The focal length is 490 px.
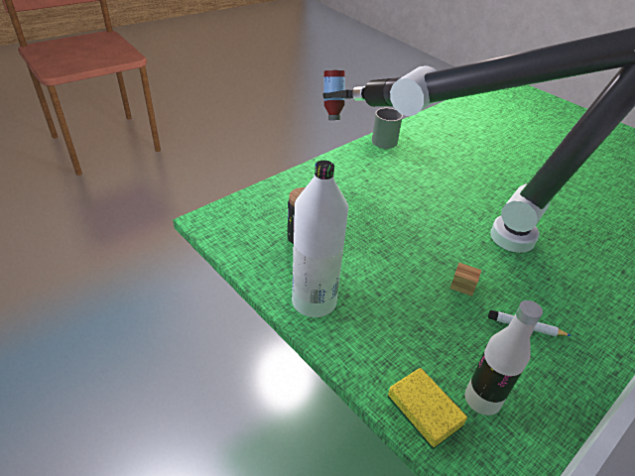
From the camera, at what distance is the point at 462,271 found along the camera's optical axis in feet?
3.210

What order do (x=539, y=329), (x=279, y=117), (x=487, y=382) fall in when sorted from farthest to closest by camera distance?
1. (x=279, y=117)
2. (x=539, y=329)
3. (x=487, y=382)

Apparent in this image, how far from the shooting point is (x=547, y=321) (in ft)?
3.102

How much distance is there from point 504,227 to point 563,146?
0.759 ft

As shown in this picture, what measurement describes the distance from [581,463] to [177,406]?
113.7cm

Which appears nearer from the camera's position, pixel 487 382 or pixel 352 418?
pixel 487 382

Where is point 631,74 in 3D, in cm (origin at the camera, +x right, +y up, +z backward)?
(50.9, 26.5, -79.5)

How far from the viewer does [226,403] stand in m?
1.452

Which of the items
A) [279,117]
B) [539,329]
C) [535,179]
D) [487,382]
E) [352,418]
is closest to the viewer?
[487,382]

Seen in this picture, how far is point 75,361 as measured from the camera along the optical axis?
1528mm

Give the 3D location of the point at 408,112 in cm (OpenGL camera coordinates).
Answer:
(18.0, 24.9, -97.4)

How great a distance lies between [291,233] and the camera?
1.046m

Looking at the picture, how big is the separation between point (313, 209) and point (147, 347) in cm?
105.7

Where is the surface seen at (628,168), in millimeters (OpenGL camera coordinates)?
(876, 197, -1379)

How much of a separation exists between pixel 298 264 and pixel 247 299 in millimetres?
174

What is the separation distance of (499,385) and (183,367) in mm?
1074

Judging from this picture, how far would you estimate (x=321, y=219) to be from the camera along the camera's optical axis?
76.5cm

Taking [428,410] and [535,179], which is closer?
[428,410]

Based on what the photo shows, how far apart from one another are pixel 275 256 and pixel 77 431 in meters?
0.830

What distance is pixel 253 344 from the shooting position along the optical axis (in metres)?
1.611

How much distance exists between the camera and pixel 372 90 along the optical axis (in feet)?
3.463

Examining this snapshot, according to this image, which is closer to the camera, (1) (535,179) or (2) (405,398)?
(2) (405,398)

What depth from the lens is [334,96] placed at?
1.157 metres
